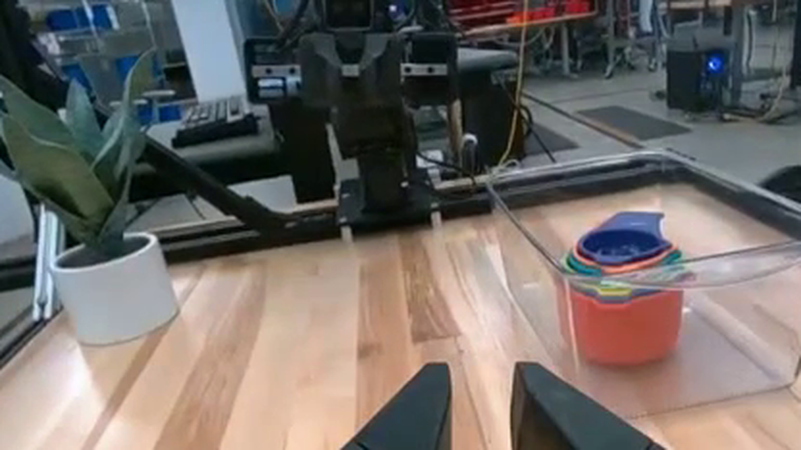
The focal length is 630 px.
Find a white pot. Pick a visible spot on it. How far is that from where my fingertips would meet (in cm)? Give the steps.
Where the fingertips would meet: pixel (483, 390), depth ≈ 10.9 cm
White pot: pixel (116, 291), depth ≈ 54.8 cm
Ahead = object depth - fingertip depth = 54.8 - 10.9 = 43.9 cm
Right of the fingertips ≈ -28.0 cm
Down from the fingertips ≈ -1.2 cm
Distance = √(ahead² + right² + down²) = √(43.9² + (-28.0)² + (-1.2)²) = 52.1 cm
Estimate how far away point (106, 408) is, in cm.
46.2
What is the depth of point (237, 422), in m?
0.423
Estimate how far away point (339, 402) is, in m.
0.428
